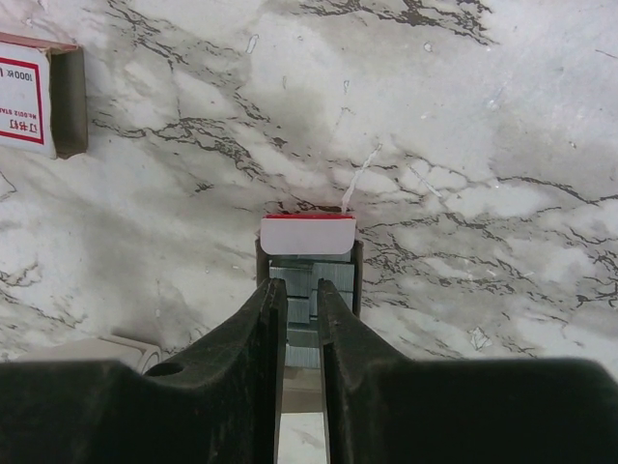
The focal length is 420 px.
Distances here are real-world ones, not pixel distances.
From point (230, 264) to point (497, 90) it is 12.1 centimeters.
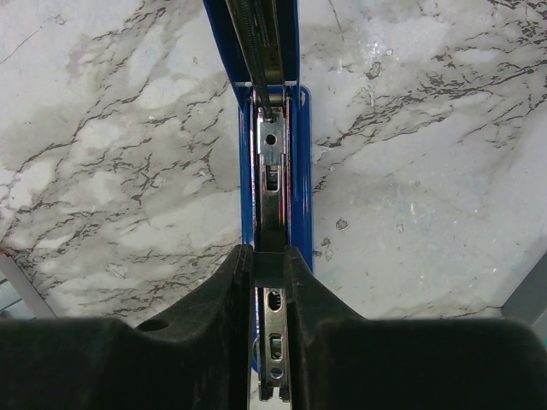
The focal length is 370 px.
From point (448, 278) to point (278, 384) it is 9.9 centimeters.
